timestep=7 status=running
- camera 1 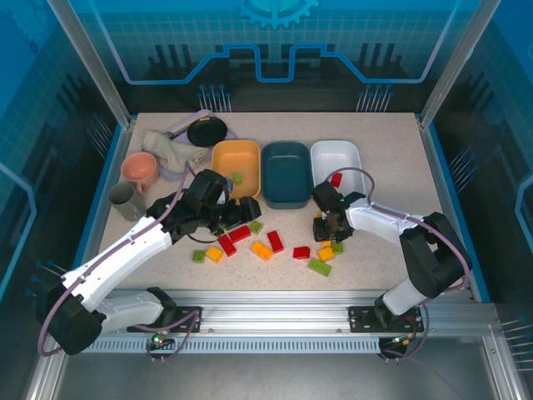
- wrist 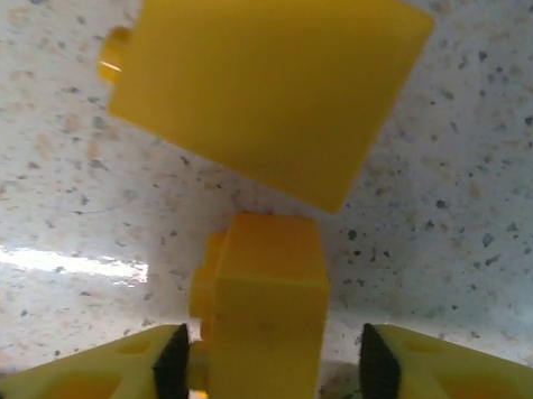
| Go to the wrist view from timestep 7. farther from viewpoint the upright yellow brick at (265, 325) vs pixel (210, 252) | pixel (210, 252) |
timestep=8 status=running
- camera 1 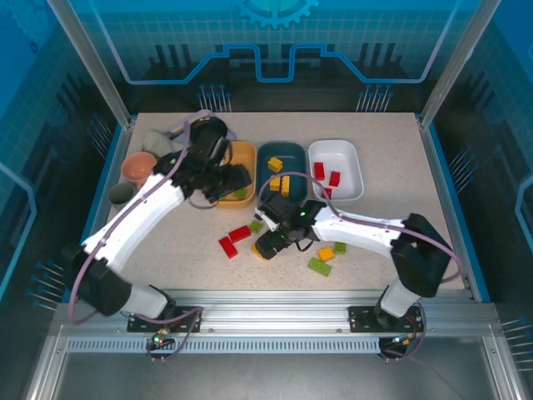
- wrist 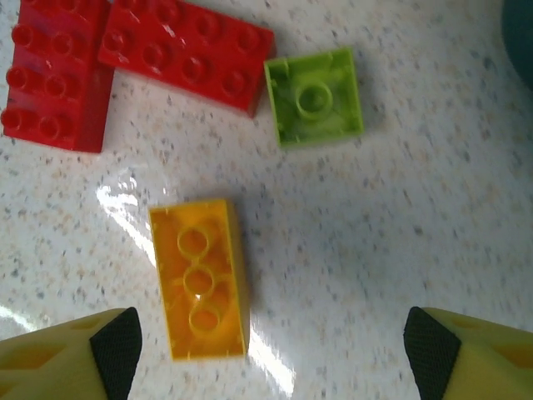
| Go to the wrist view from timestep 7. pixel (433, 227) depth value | 4.0 inches |
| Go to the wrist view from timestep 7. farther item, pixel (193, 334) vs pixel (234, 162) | pixel (193, 334) |
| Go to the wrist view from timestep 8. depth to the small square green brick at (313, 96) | 4.8 inches |
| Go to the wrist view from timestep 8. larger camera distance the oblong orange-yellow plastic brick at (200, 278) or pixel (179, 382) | pixel (179, 382) |
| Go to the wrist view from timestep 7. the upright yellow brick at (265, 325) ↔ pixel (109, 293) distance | 2.0 inches |
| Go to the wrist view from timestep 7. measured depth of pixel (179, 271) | 4.2 inches |
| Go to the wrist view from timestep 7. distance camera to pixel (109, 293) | 4.3 inches |
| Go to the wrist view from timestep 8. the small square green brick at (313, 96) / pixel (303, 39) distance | 1.3 inches |
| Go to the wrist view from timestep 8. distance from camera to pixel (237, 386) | 6.1 inches |
